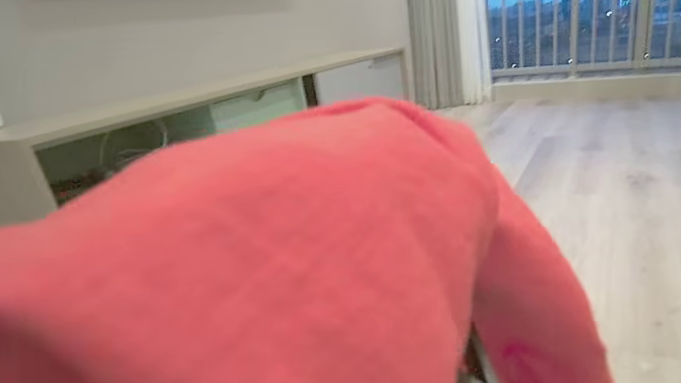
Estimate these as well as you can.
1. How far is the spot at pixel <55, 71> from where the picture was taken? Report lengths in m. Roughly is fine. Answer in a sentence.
The estimated depth of the spot at pixel <55, 71> from the camera is 1.55 m.
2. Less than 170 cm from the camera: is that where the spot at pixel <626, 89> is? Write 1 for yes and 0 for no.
0
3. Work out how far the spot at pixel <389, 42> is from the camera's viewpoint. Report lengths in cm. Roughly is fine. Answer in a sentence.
Seen from the camera, the spot at pixel <389, 42> lies at a depth of 335 cm.
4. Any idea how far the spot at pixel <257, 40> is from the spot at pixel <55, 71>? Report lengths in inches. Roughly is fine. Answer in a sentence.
Measured in 3D, the distance from the spot at pixel <257, 40> to the spot at pixel <55, 71> is 35 in.
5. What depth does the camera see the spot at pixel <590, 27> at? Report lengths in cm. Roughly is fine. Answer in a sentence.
The spot at pixel <590, 27> has a depth from the camera of 363 cm.
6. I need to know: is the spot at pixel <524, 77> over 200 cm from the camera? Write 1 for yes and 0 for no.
1
